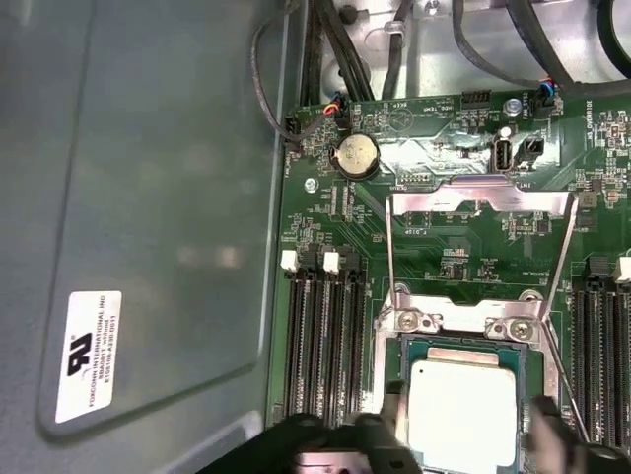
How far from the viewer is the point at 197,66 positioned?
134 mm

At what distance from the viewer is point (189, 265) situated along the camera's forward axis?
0.436ft

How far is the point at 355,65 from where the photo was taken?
0.664ft

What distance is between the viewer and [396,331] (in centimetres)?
17.3

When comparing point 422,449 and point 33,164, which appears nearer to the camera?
point 33,164

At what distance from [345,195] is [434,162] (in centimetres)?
4.4

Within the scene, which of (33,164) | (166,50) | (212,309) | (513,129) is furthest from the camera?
(513,129)

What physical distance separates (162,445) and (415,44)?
0.683ft

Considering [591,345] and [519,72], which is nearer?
[591,345]

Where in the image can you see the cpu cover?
(480, 197)

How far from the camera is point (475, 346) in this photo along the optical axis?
0.535 ft

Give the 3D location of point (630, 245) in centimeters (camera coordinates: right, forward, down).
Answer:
(12.6, 15.4, 0.0)

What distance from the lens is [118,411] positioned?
10.4 centimetres

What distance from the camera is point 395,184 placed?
0.183 meters

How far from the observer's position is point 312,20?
20.9 centimetres

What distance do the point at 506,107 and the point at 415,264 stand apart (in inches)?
3.16

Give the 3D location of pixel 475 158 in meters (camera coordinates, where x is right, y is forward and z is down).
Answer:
(0.073, 0.174, -0.039)

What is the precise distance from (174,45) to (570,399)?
0.195 m
